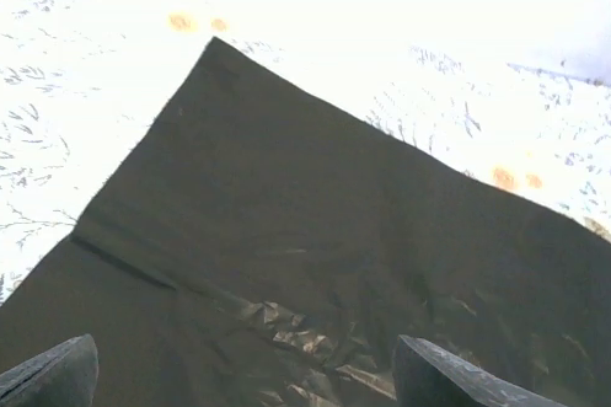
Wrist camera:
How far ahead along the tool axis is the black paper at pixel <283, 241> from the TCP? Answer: Approx. 24.8 centimetres.
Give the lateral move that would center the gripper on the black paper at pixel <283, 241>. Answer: Right: 2.9 centimetres.
